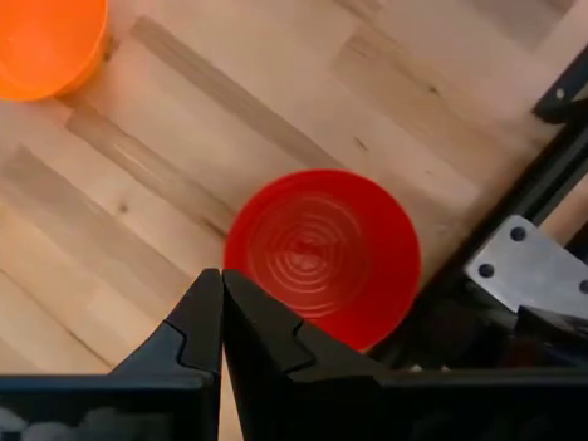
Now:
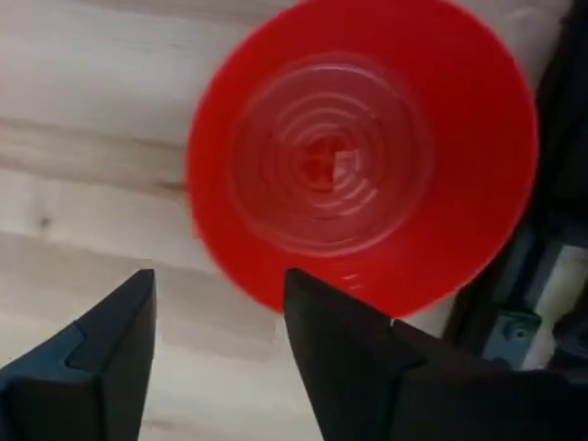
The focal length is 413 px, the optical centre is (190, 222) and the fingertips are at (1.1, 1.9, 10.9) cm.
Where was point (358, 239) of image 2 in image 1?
[307, 309]
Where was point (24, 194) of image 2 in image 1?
[120, 185]
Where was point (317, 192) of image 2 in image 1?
[294, 271]
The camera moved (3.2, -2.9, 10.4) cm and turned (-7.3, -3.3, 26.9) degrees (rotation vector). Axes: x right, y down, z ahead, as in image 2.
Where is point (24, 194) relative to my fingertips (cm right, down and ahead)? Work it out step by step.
In image 1: (120, 185)
Lens distortion: small
Without the rotation = (120, 185) rotated by (7.3, 3.3, -26.9) degrees = (121, 164)
Shift in x = 121 − 24 = 97 px
Pixels from centre = 121 − 190 = -69 px
Depth = (focal length × move right − pixels from centre × move ahead) / shift = (413 × 3.2 − (-69) × 10.4) / 97 = (1321.6 − (-717.6)) / 97 = 2039.2 / 97 = 21.0 cm
Right of the camera = (x − centre x) × depth / focal length = (24 − 190) × 21.0 / 413 = -8.4 cm
Down from the camera = (y − centre y) × depth / focal length = (194 − 222) × 21.0 / 413 = -1.4 cm
From the fingertips = (right, down, depth) − fingertips = (-8.4, -1.4, 21.0) − (1.1, 1.9, 10.9) = (-9.5, -3.3, 10.1) cm
Between the fingers? no
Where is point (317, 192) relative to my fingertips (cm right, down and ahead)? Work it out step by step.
In image 1: (294, 271)
Lens distortion: small
Without the rotation = (294, 271) rotated by (7.3, 3.3, -26.9) degrees = (318, 162)
Shift in y = 162 − 192 = -30 px
Pixels from centre = 162 − 222 = -60 px
Depth = (focal length × move down − pixels from centre × move ahead) / shift = (413 × (-2.9) − (-60) × 10.4) / (-30) = (-1197.7 − (-624)) / (-30) = -573.7 / (-30) = 19.1 cm
Right of the camera = (x − centre x) × depth / focal length = (317 − 190) × 19.1 / 413 = 5.9 cm
Down from the camera = (y − centre y) × depth / focal length = (192 − 222) × 19.1 / 413 = -1.4 cm
From the fingertips = (right, down, depth) − fingertips = (5.9, -1.4, 19.1) − (1.1, 1.9, 10.9) = (4.8, -3.3, 8.2) cm
Between the fingers? no
